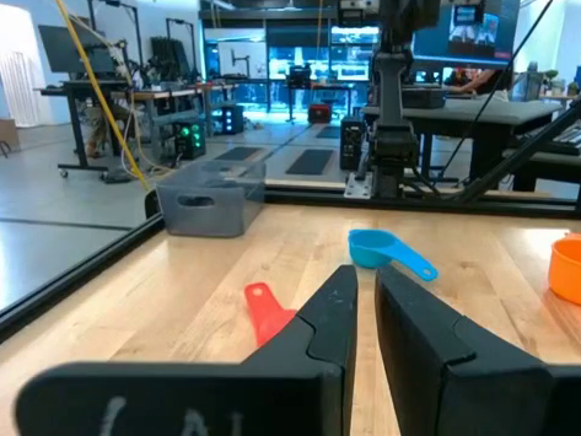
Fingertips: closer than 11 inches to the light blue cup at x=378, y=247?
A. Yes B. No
B. No
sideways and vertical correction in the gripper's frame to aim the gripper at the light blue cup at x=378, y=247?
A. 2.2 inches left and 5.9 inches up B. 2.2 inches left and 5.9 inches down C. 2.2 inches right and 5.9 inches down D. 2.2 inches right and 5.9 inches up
C. 2.2 inches right and 5.9 inches down
